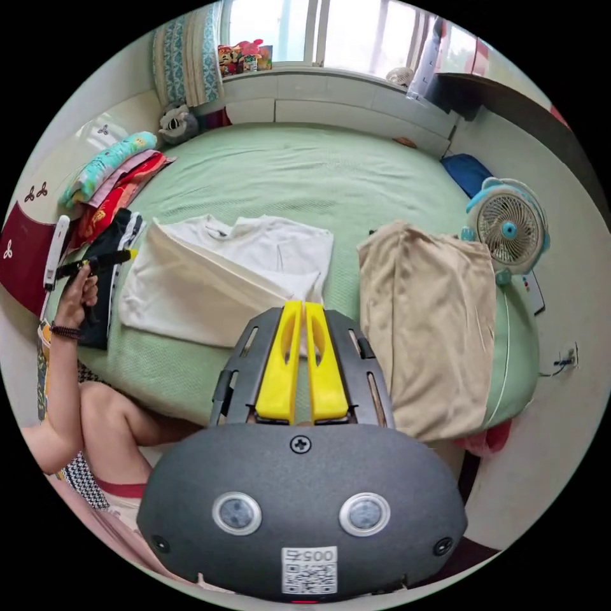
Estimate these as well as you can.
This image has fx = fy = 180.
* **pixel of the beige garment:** x=432, y=319
